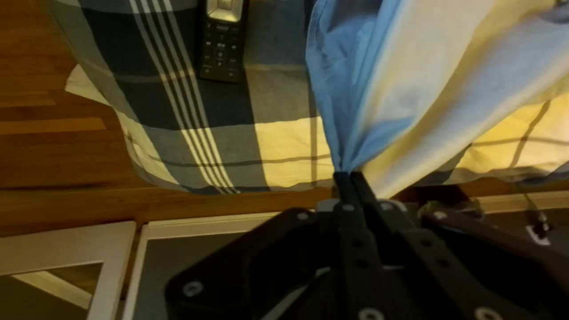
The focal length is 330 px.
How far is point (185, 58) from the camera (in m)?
0.361
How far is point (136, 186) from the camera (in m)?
1.517
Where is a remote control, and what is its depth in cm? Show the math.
Position in the image: (222, 50)
Edge pixels: (202, 38), (243, 42)
Apparent size = sqrt((243 - 202)**2 + (42 - 38)**2) = 41 px
True size ~ 4.2 cm
Distance from the camera = focal length * true size / apparent size = 330 * 4.2 / 41 = 33.8 cm
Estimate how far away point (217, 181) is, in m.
0.536
